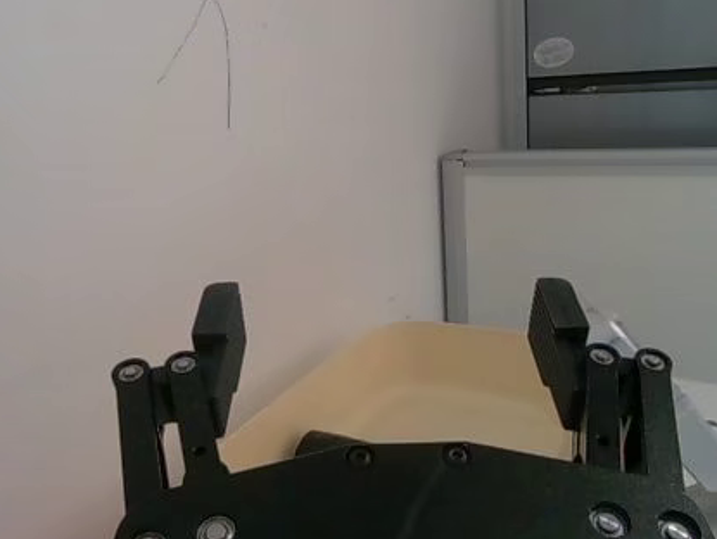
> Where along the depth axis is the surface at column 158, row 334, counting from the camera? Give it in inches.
20.9
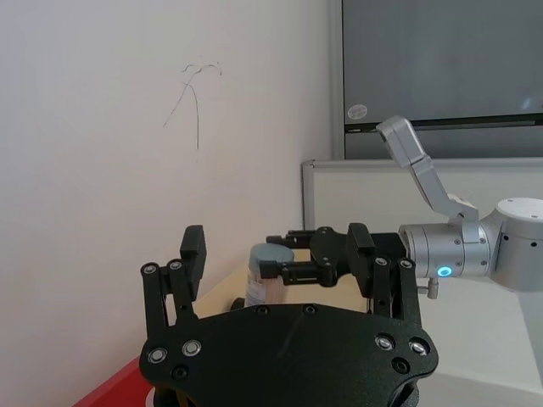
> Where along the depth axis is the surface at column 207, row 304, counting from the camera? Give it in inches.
20.9
